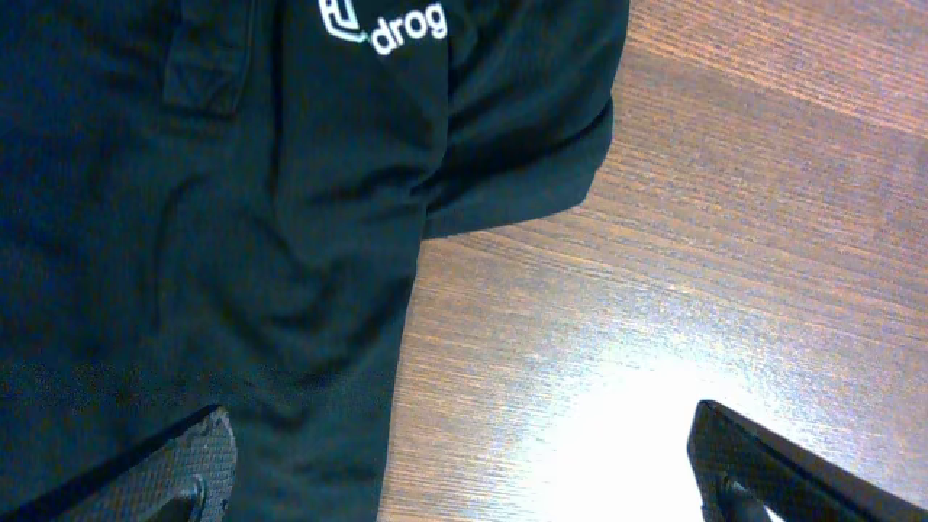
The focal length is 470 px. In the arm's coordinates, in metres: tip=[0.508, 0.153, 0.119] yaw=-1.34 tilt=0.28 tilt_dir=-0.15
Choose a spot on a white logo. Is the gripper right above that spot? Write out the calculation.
White logo: pixel (416, 23)
Spot straight below the gripper: (433, 282)
Offset right in the image: about -0.007 m
Offset up in the image: about 0.104 m
Image right, in the arm's axes = (cos(yaw), sin(yaw)) = (cos(-1.34), sin(-1.34)) = (0.229, -0.973)
Image up, in the arm's axes = (-sin(yaw), cos(yaw)) = (0.973, 0.229)
Move = offset right * image right + offset up * image up = -0.007 * (0.229, -0.973) + 0.104 * (0.973, 0.229) = (0.100, 0.031) m
Goal = tip + move = (0.508, 0.153) + (0.100, 0.031) = (0.608, 0.184) m
Length of the move = sqrt(0.100^2 + 0.031^2) = 0.105 m
Lined up (within 0.02 m)? 0.105 >= 0.02, so no
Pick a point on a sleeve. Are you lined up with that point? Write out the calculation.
Sleeve: pixel (537, 50)
Spot straight below the gripper: (433, 282)
Offset right in the image: about 0.039 m
Offset up in the image: about 0.097 m
Image right, in the arm's axes = (cos(yaw), sin(yaw)) = (cos(-1.34), sin(-1.34)) = (0.229, -0.973)
Image up, in the arm's axes = (-sin(yaw), cos(yaw)) = (0.973, 0.229)
Move = offset right * image right + offset up * image up = 0.039 * (0.229, -0.973) + 0.097 * (0.973, 0.229) = (0.103, -0.016) m
Goal = tip + move = (0.508, 0.153) + (0.103, -0.016) = (0.611, 0.137) m
Length of the move = sqrt(0.103^2 + (-0.016)^2) = 0.104 m
Lined up (within 0.02 m)? 0.104 >= 0.02, so no
